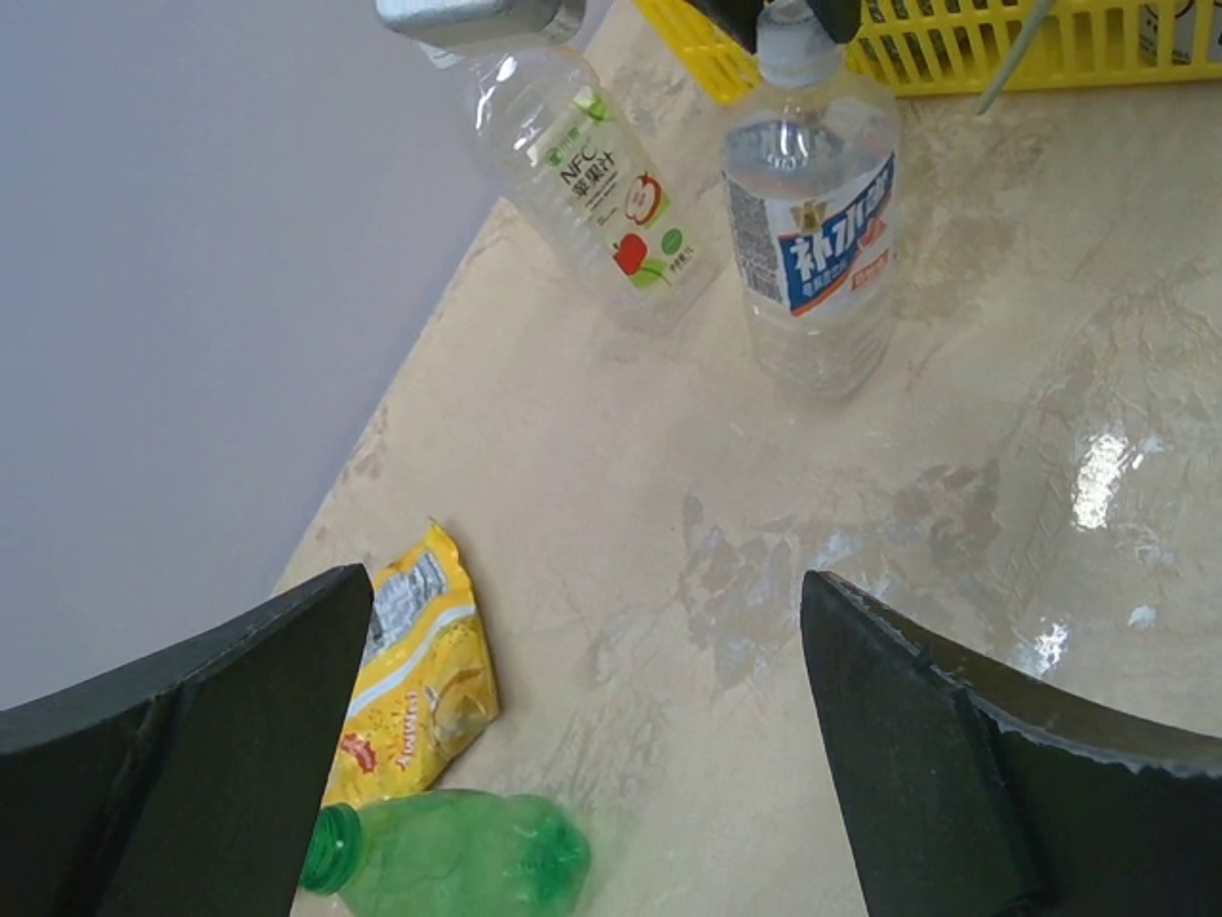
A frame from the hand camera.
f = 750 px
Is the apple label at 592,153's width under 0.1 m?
yes
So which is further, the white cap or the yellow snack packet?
the yellow snack packet
